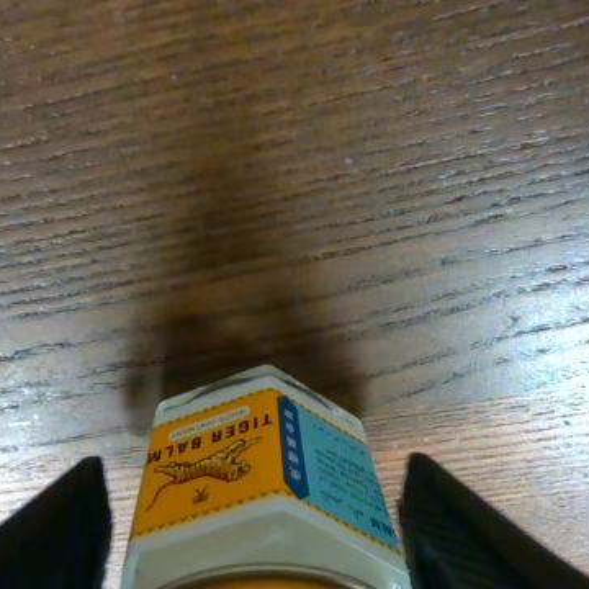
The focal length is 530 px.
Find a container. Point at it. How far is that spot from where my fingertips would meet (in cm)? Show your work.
Where the fingertips would meet: pixel (255, 484), depth: about 9.5 cm
Container: pixel (260, 509), depth: about 6.7 cm
Ahead = object depth - fingertip depth = 6.7 - 9.5 = -2.8 cm
Right of the fingertips: about 0.1 cm
Down from the fingertips: about -0.7 cm
Total distance = sqrt(ahead^2 + right^2 + down^2) = sqrt((-2.8)^2 + 0.1^2 + (-0.7)^2) = 2.9 cm
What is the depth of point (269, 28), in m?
0.071
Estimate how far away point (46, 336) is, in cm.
9.3
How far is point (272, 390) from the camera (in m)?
0.090
